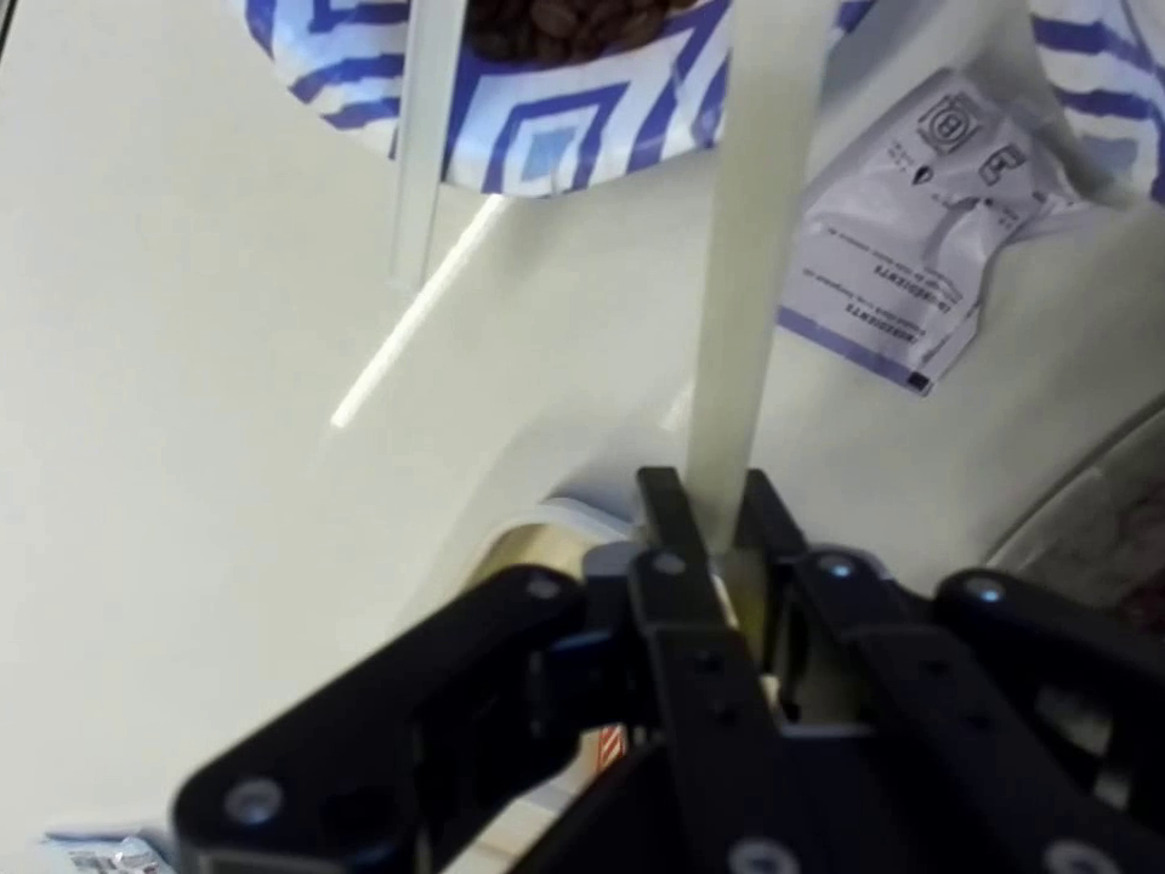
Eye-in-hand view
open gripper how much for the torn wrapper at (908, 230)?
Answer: 0.071 m
